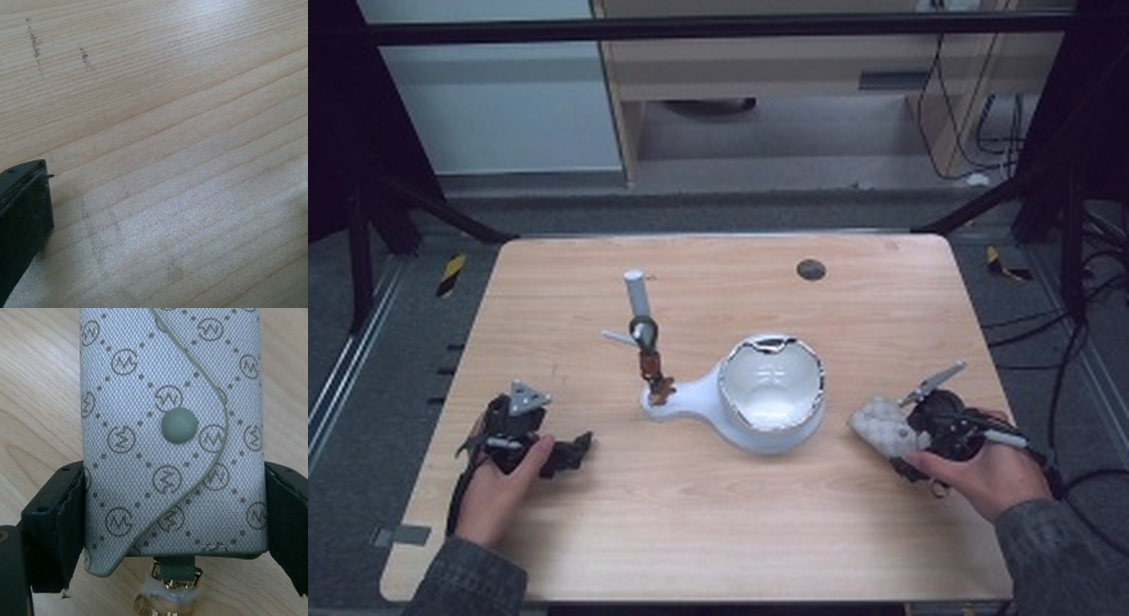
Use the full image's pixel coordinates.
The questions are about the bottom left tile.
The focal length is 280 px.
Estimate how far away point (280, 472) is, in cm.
8.2
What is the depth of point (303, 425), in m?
0.136
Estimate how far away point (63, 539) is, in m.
0.069
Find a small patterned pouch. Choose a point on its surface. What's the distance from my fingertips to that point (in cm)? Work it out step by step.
Where the fingertips would meet: pixel (171, 477), depth ≈ 11.2 cm
Small patterned pouch: pixel (169, 429), depth ≈ 7.3 cm
Forward = object depth − fingertip depth = 7.3 − 11.2 = -3.9 cm
Right of the fingertips ≈ -0.4 cm
Down from the fingertips ≈ -1.5 cm
Total distance = √(forward² + right² + down²) = √((-3.9)² + (-0.4)² + (-1.5)²) = 4.2 cm
